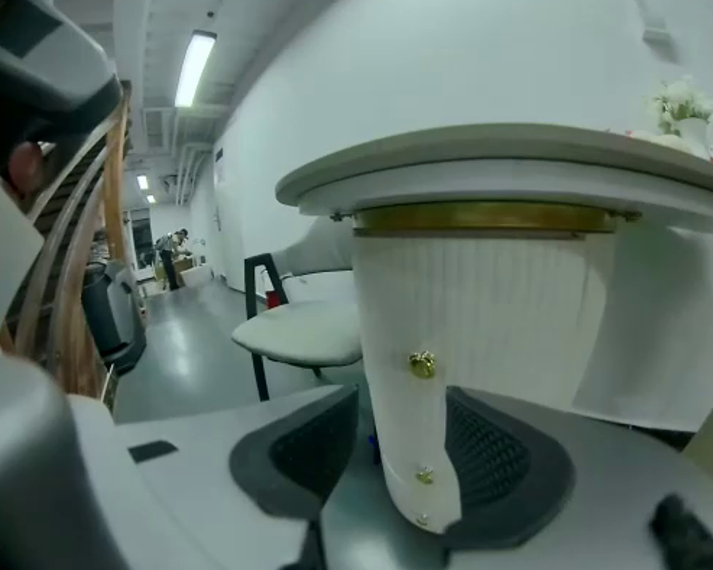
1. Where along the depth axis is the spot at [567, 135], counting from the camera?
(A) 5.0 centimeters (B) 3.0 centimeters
(A)
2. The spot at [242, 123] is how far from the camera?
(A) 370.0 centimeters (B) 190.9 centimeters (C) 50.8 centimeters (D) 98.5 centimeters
(B)
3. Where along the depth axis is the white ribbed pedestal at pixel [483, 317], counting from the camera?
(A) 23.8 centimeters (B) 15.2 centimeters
(B)
